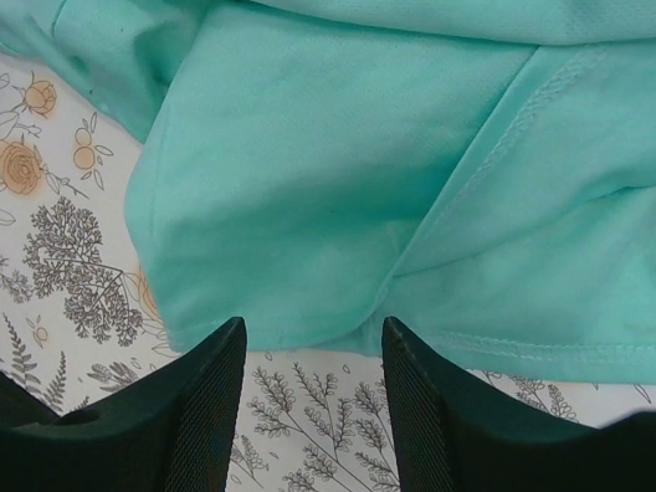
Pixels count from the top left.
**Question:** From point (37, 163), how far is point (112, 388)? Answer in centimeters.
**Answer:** ~12.4 cm.

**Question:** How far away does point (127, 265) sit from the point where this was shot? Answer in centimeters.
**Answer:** ~24.3 cm.

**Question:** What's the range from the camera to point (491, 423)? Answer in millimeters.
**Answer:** ~71 mm.

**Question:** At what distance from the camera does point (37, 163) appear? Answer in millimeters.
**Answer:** ~250 mm.

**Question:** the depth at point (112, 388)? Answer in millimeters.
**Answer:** ~255 mm.

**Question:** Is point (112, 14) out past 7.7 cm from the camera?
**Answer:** Yep.

